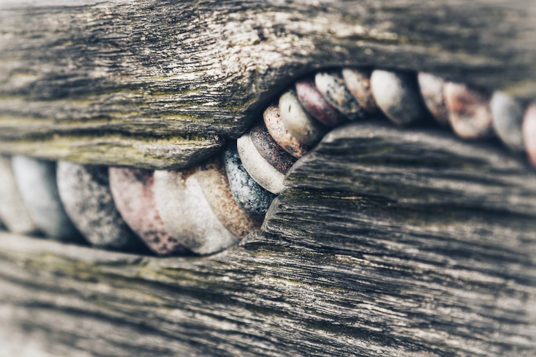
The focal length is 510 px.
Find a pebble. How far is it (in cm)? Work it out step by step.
Position in the image: (92, 206)
Edge pixels: (62, 161), (123, 249)
Span in pixels = √((123 − 62)² + (249 − 161)²) = 107 px
Physical span ≈ 5.2 cm
Depth = focal length × physical span ÷ span in pixels = 510 × 5.2 ÷ 107 = 24.8 cm
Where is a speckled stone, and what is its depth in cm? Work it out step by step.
Position in the image: (142, 209)
Edge pixels: (118, 168), (169, 253)
Span in pixels = √((169 − 118)² + (253 − 168)²) = 99 px
Physical span ≈ 4.6 cm
Depth = focal length × physical span ÷ span in pixels = 510 × 4.6 ÷ 99 = 23.7 cm
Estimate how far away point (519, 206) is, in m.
0.16
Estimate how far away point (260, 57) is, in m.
0.18
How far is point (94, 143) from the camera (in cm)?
23.4
